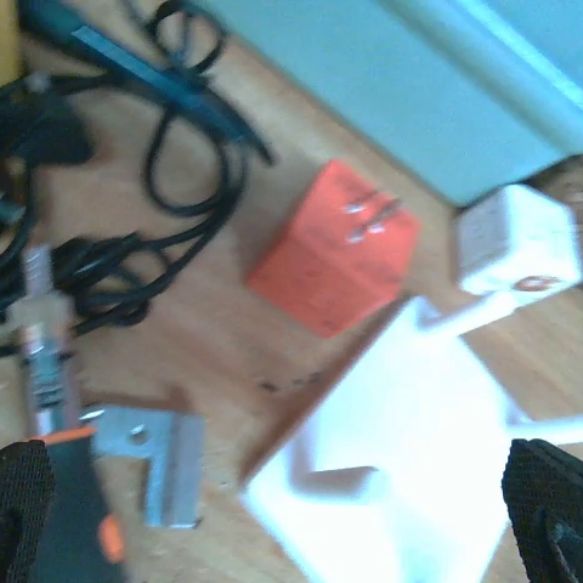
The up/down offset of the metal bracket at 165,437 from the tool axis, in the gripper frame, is 7.1 centimetres down.
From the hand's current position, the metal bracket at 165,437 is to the left.
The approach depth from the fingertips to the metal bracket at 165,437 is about 8.6 centimetres.
